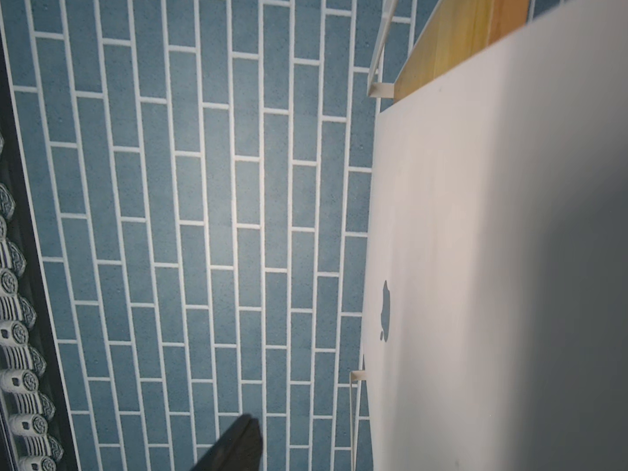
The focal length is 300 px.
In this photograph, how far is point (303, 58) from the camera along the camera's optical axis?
0.415m

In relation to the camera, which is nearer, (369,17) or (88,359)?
(369,17)

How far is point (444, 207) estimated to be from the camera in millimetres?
68

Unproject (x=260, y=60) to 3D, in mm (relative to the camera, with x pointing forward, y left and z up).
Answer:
(422, 67, 215)

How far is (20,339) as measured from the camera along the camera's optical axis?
526 mm

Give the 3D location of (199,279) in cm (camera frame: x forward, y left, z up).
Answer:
(49.0, 17.3, -6.5)

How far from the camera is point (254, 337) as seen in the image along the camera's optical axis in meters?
0.500

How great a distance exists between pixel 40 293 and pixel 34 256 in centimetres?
5.4

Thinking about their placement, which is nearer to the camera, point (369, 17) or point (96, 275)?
point (369, 17)

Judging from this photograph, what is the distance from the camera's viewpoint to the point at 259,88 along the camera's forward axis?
0.429 metres

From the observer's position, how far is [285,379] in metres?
0.509

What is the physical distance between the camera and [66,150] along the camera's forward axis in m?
0.473

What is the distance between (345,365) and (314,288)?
140 mm

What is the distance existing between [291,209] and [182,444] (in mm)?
438

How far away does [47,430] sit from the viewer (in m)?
0.552

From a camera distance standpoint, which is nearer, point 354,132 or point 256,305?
point 354,132

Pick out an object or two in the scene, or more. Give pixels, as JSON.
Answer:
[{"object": "lid", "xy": [526, 254]}]

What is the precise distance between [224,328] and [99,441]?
301mm
